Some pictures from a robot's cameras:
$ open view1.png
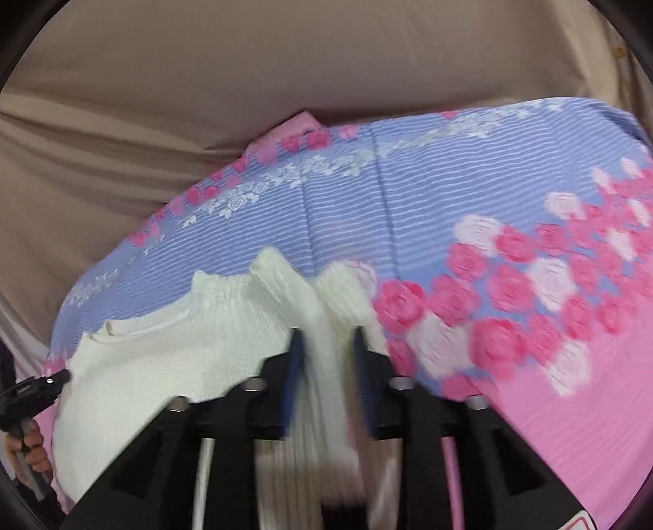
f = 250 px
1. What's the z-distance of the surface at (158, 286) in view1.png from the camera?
Around 0.243 meters.
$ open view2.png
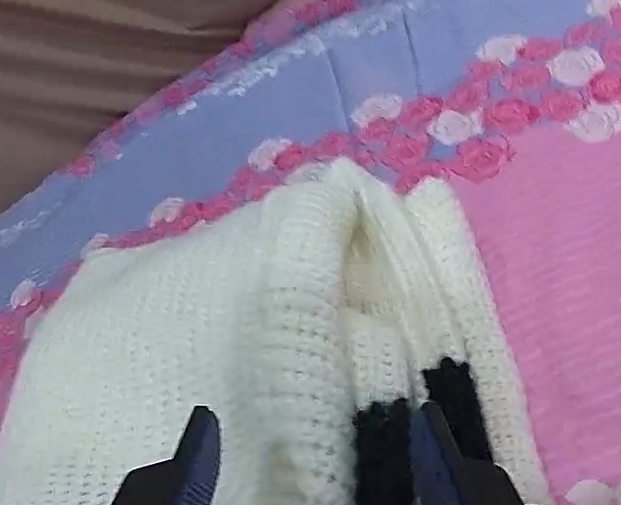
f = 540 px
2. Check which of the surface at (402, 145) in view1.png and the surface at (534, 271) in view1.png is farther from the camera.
The surface at (402, 145) in view1.png.
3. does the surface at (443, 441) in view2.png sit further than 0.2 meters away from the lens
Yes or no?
No.
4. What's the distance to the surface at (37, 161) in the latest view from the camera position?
Around 0.687 meters.
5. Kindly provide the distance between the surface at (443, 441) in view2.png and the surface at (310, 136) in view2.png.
Around 0.312 meters.
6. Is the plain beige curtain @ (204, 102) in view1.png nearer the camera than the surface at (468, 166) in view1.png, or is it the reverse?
The surface at (468, 166) in view1.png.
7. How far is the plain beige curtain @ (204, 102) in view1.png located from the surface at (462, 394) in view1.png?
Around 0.385 meters.
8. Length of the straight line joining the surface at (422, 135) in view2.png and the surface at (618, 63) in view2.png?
Around 0.130 meters.
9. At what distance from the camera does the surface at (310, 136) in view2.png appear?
Around 0.384 meters.
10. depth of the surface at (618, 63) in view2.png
Around 0.265 meters.
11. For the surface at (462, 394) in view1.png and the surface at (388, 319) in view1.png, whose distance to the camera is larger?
The surface at (388, 319) in view1.png.
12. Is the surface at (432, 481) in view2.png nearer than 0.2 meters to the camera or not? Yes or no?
Yes.
